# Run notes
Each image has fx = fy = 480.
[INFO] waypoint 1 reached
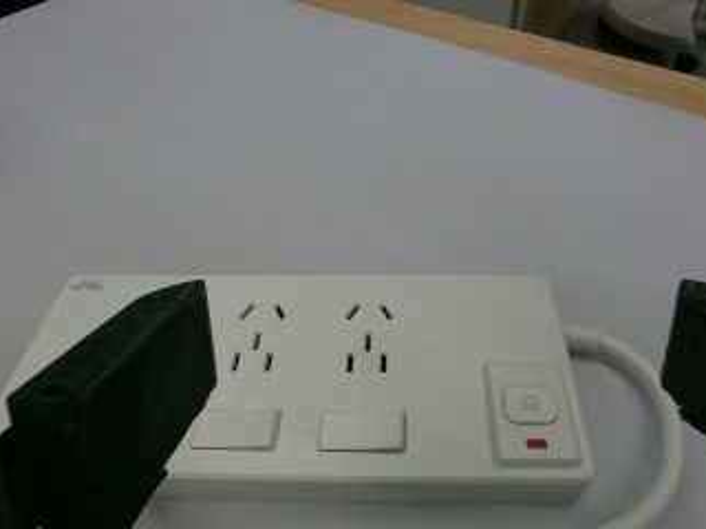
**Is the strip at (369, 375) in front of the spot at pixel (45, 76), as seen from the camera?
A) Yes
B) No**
A) Yes

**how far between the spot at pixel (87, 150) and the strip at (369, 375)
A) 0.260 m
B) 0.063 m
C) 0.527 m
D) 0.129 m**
A) 0.260 m

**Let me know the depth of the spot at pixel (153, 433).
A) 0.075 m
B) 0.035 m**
A) 0.075 m

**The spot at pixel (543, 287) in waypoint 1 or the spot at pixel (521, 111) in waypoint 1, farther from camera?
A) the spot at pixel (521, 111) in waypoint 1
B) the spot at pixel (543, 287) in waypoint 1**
A) the spot at pixel (521, 111) in waypoint 1

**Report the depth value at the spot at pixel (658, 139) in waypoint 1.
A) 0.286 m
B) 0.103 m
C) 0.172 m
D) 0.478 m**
A) 0.286 m

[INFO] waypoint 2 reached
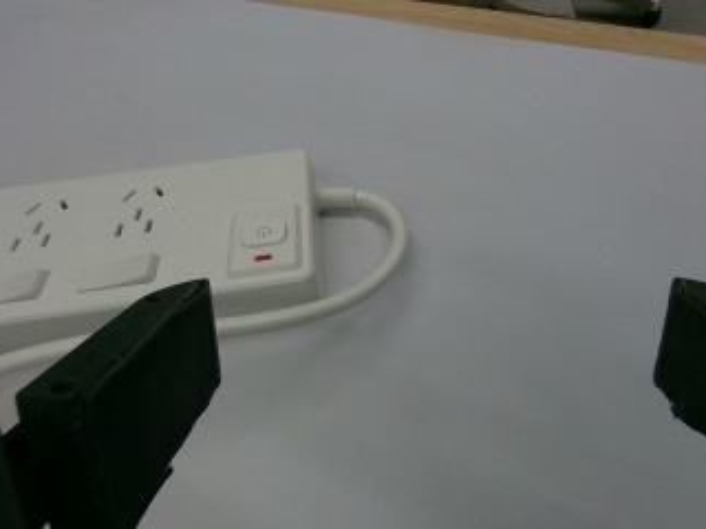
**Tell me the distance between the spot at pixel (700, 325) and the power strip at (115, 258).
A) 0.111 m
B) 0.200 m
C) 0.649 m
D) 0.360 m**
B) 0.200 m

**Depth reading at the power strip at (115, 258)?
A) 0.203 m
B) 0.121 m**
A) 0.203 m

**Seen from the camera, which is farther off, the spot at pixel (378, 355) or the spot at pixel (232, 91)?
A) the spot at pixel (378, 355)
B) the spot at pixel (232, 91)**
B) the spot at pixel (232, 91)

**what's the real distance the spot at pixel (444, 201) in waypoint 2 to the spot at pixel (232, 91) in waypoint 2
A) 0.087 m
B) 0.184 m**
B) 0.184 m

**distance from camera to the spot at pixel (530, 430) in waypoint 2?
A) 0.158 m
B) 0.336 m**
A) 0.158 m

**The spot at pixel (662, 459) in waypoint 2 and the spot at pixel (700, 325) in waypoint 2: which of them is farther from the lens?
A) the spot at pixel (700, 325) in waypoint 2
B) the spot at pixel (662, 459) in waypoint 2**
B) the spot at pixel (662, 459) in waypoint 2

